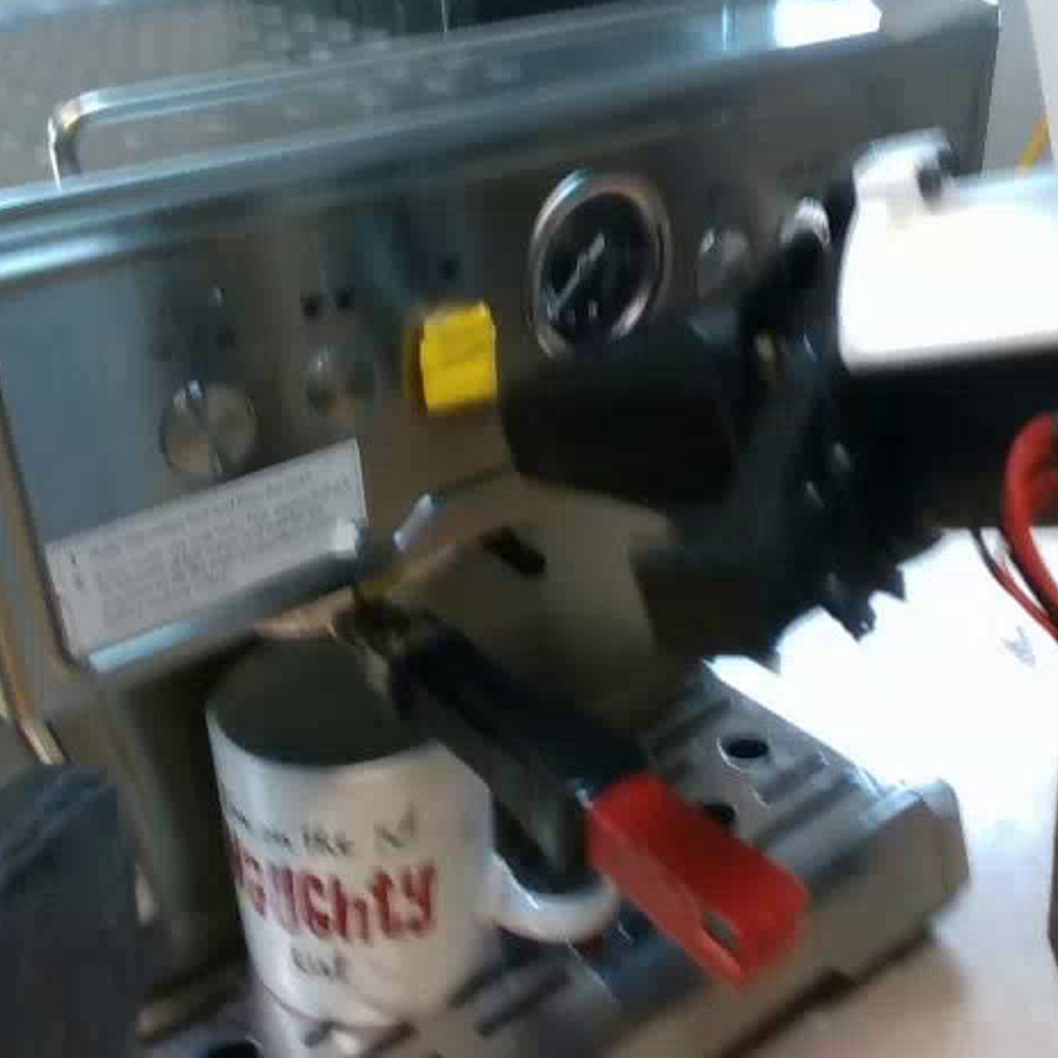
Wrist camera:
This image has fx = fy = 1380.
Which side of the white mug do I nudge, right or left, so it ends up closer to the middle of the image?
left
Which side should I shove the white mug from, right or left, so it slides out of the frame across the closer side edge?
right
